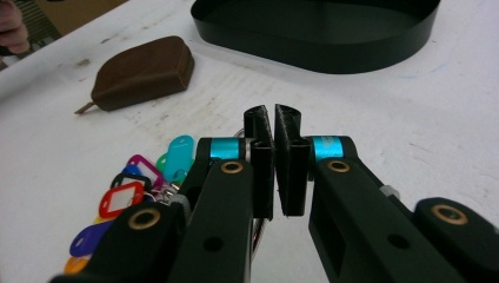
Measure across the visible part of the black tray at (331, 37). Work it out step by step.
Actual size ~ 24.4 cm
Edges: (201, 37), (427, 37)
Size in pixels = 427 - 201 = 226 px
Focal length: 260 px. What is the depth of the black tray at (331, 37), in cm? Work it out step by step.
Distance = focal length * actual size / size in pixels = 260 * 24.4 / 226 = 28.1 cm
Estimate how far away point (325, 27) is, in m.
0.29
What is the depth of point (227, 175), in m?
0.07
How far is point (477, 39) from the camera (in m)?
0.22
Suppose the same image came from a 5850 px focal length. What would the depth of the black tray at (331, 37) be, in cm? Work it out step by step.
Distance = focal length * actual size / size in pixels = 5850 * 24.4 / 226 = 631.6 cm
